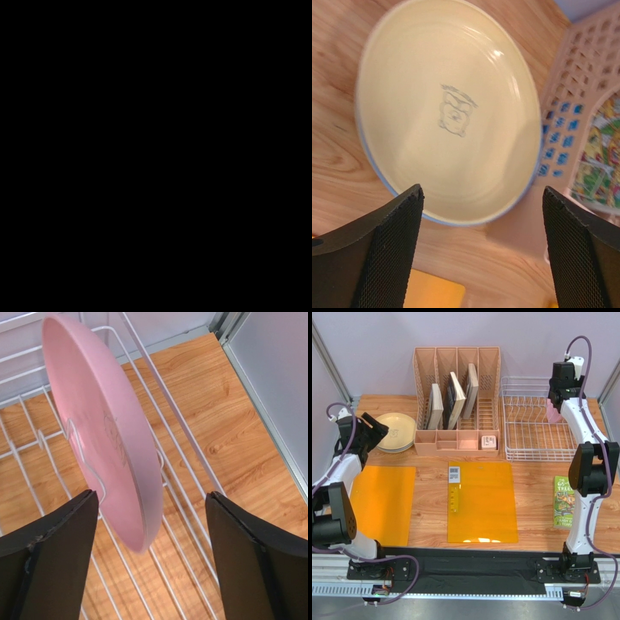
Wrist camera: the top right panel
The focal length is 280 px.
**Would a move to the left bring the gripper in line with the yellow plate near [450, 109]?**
Yes

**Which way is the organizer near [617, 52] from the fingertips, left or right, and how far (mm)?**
Right: 146 mm

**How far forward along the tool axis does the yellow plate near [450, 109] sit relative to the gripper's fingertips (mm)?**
134 mm

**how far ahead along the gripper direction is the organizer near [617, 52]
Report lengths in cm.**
20.2 cm

